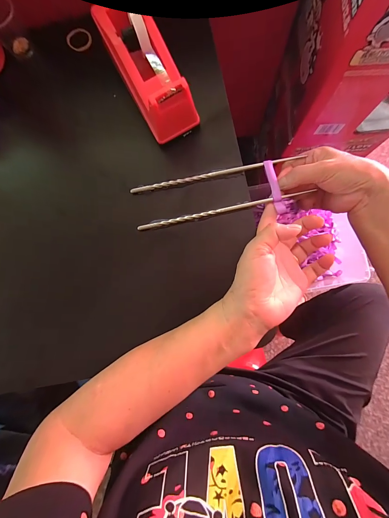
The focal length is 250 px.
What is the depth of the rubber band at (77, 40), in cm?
35.5
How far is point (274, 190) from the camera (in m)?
0.30
